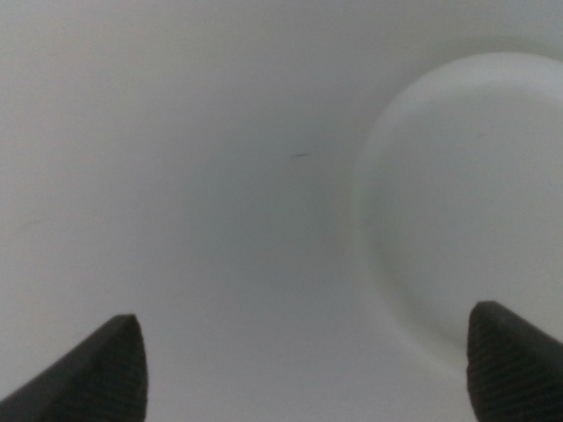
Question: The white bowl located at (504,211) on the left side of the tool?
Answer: No

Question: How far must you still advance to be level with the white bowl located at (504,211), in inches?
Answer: 7.5 inches

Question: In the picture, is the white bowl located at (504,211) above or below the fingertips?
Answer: Above

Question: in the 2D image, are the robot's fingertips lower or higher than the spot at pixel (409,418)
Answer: Higher

